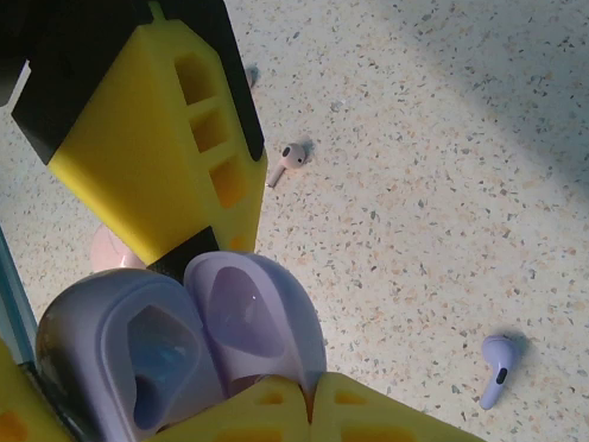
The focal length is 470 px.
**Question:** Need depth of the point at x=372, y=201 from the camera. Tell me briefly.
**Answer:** Roughly 0.257 m.

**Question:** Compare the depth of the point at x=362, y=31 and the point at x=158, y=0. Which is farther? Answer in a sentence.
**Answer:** It would be the point at x=362, y=31.

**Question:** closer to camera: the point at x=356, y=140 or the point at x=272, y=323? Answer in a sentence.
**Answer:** The point at x=272, y=323 is closer to the camera.

